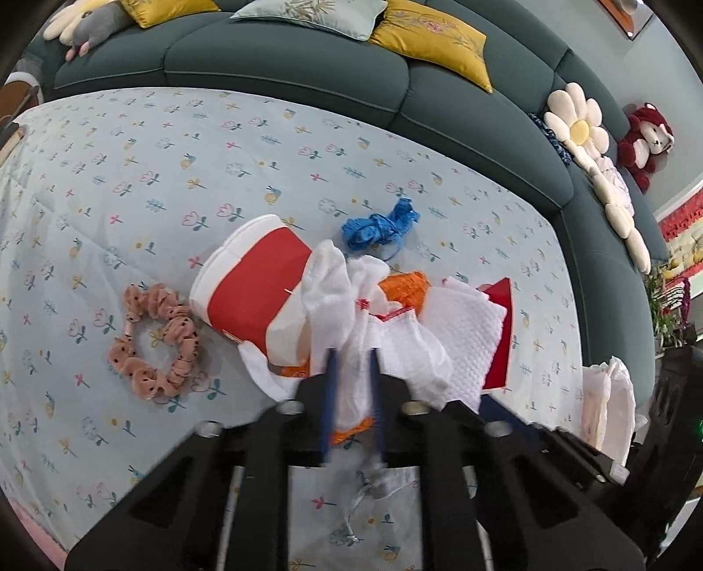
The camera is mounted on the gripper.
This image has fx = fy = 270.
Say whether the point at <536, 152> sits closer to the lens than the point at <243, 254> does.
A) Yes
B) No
B
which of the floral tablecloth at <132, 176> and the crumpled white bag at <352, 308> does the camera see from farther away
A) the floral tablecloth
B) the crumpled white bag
A
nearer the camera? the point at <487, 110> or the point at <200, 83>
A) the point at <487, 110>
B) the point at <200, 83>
B
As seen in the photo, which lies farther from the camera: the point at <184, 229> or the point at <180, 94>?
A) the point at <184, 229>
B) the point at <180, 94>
B
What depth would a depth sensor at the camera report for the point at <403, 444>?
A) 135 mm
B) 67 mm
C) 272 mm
B
